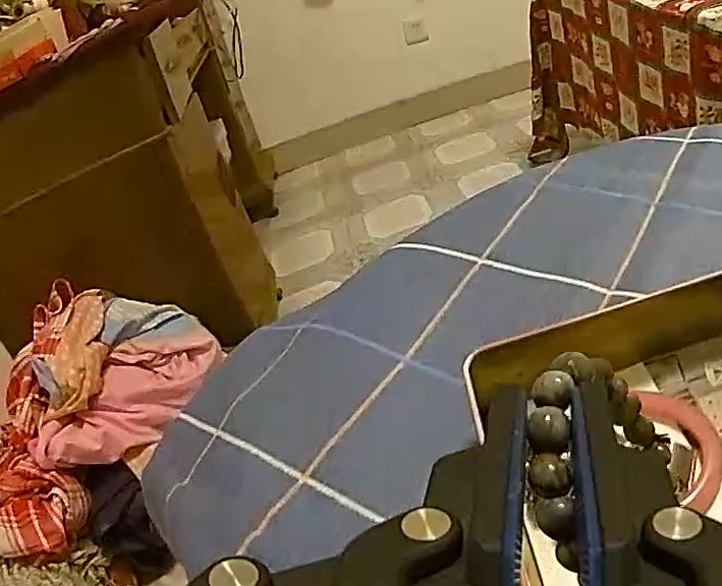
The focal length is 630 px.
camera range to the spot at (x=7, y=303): 1.20 meters
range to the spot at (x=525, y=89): 2.32 meters
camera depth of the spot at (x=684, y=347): 0.29 meters
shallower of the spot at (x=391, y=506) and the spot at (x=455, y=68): The spot at (x=391, y=506)
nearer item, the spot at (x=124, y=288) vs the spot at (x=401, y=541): The spot at (x=401, y=541)
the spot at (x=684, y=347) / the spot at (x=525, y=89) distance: 2.25 meters
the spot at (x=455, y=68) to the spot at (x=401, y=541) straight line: 2.40 meters
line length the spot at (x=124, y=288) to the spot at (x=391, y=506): 1.08 meters
